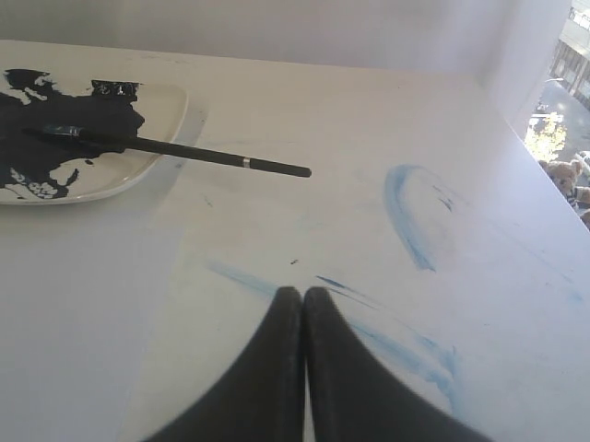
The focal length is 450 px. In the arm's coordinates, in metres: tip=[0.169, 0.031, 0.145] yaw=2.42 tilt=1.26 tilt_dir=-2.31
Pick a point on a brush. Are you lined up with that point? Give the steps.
Brush: pixel (184, 149)
Spot straight below the gripper: below the image
Gap right in the image ≈ -0.089 m
Gap up in the image ≈ 0.278 m
Image right, in the arm's axes = (cos(yaw), sin(yaw)) = (cos(2.42), sin(2.42)) = (-0.751, 0.661)
Image up, in the arm's axes = (-sin(yaw), cos(yaw)) = (-0.661, -0.751)
Move = gap right × image right + gap up × image up = -0.089 × (-0.751, 0.661) + 0.278 × (-0.661, -0.751) = (-0.117, -0.268) m
Goal = tip + move = (0.169, 0.031) + (-0.117, -0.268) = (0.052, -0.237) m
Length of the move = √((-0.117)² + (-0.268)²) = 0.292 m
Lined up (within 0.02 m)? 0.292 ≥ 0.02, so no
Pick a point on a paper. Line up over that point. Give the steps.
Paper: pixel (74, 323)
Spot straight below the gripper: below the image
Gap right in the image ≈ -0.128 m
Gap up in the image ≈ 0.109 m
Image right, in the arm's axes = (cos(yaw), sin(yaw)) = (cos(2.42), sin(2.42)) = (-0.751, 0.661)
Image up, in the arm's axes = (-sin(yaw), cos(yaw)) = (-0.661, -0.751)
Move = gap right × image right + gap up × image up = -0.128 × (-0.751, 0.661) + 0.109 × (-0.661, -0.751) = (0.024, -0.166) m
Goal = tip + move = (0.169, 0.031) + (0.024, -0.166) = (0.193, -0.135) m
Length of the move = √(0.024² + (-0.166)²) = 0.168 m
Lined up before the move (within 0.02 m)? 0.168 ≥ 0.02, so no
